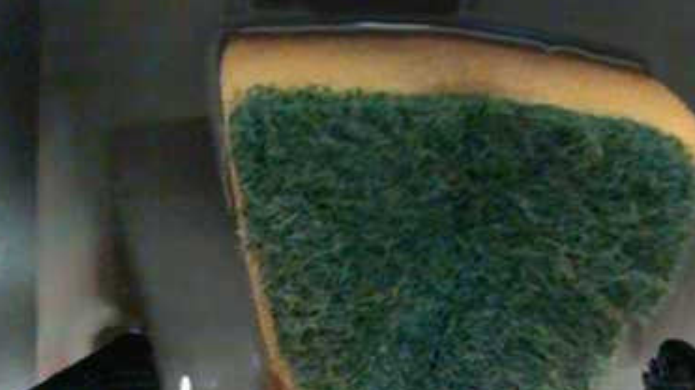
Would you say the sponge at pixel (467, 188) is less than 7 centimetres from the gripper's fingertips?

yes

